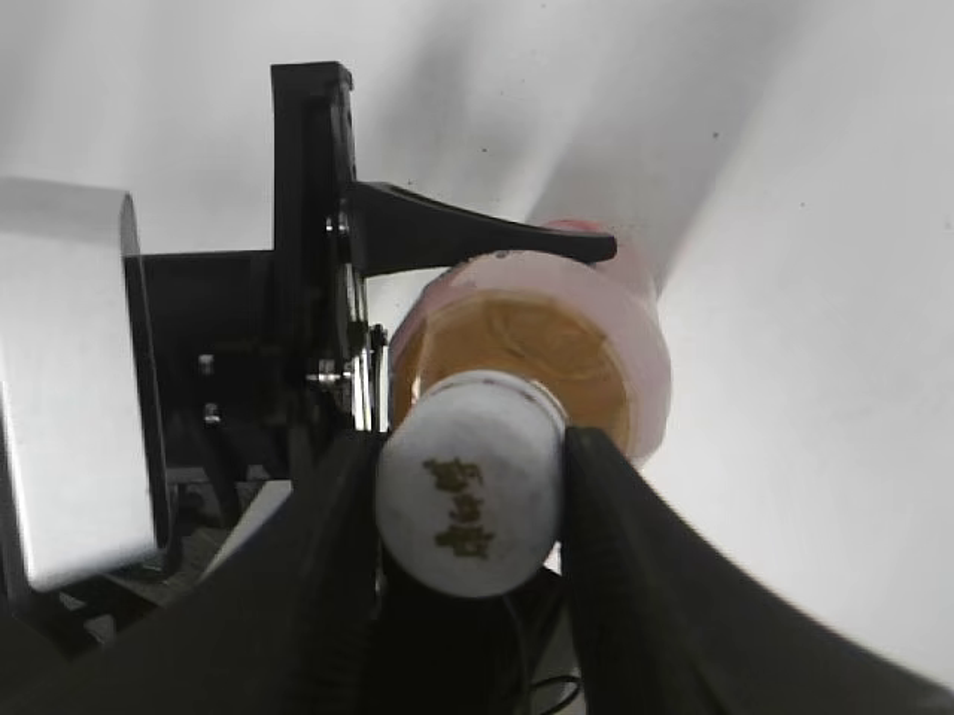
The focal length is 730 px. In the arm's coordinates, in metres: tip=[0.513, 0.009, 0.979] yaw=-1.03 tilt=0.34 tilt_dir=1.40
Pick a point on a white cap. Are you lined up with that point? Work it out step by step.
White cap: at (468, 484)
Where the gripper would land: (473, 483)
Gap right in the picture: about 0.003 m
Gap up in the picture: about 0.007 m
Picture right, in the arm's axes = (cos(yaw), sin(yaw)) = (cos(-1.03), sin(-1.03)) = (0.515, -0.857)
Picture up, in the arm's axes = (-sin(yaw), cos(yaw)) = (0.857, 0.515)
Move = gap right * picture right + gap up * picture up = 0.003 * (0.515, -0.857) + 0.007 * (0.857, 0.515) = (0.008, 0.001) m
Target = tip + move = (0.513, 0.009) + (0.008, 0.001) = (0.521, 0.010) m
Length of the move = sqrt(0.008^2 + 0.001^2) = 0.008 m
Lined up (within 0.02 m)? 0.008 < 0.02, so yes
